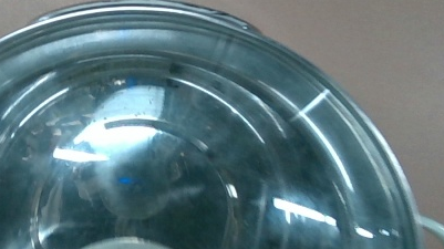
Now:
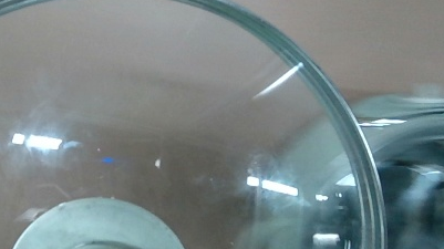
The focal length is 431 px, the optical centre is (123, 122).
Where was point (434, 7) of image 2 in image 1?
out of view
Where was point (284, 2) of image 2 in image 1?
out of view
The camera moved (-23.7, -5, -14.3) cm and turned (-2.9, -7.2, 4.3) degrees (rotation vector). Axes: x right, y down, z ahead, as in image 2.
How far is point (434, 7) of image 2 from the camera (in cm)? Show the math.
In image 1: out of view, so can't triangulate
Estimated depth ~ 42.5 cm
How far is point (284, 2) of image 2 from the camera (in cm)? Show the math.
In image 1: out of view, so can't triangulate
Estimated depth ~ 44.5 cm
